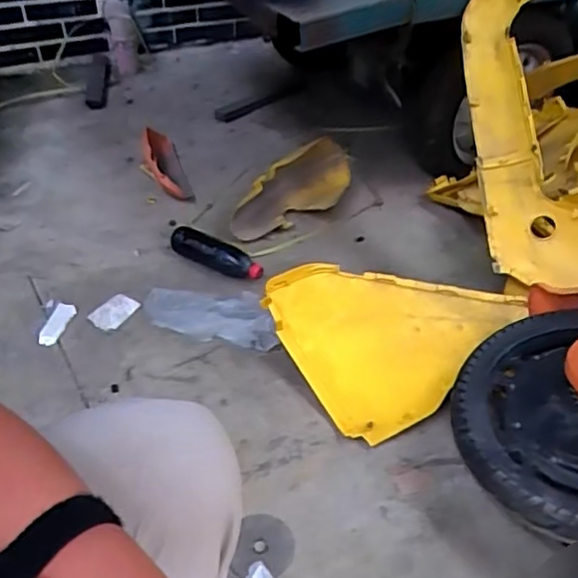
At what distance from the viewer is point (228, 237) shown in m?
1.36

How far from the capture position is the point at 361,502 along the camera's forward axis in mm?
907

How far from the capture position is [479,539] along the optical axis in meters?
0.87

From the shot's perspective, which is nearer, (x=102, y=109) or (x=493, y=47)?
(x=493, y=47)

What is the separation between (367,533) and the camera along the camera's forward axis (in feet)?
2.86

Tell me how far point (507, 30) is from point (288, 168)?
1.734 ft

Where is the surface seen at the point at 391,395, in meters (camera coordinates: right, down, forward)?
(0.172, 0.178, 1.029)

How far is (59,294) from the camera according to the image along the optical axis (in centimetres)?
125.3

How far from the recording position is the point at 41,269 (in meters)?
1.31

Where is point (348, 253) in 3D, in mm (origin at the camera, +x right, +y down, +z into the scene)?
(137, -82, 1416)

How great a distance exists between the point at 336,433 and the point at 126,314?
48.1 centimetres

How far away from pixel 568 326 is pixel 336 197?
651 mm

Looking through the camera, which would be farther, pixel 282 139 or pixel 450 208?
pixel 282 139

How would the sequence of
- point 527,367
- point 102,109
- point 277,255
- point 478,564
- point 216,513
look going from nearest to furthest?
point 216,513 < point 478,564 < point 527,367 < point 277,255 < point 102,109

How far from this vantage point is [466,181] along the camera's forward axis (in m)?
1.51

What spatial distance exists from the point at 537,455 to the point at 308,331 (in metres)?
0.44

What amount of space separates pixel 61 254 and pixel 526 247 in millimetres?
971

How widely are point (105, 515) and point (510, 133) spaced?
101.4 centimetres

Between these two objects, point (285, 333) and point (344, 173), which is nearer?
point (285, 333)

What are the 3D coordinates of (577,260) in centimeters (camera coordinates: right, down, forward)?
(49.6, -4.9, 105.0)

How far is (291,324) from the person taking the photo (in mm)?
1110

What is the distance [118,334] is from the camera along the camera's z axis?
1177 mm

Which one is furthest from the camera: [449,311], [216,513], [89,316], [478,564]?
[89,316]
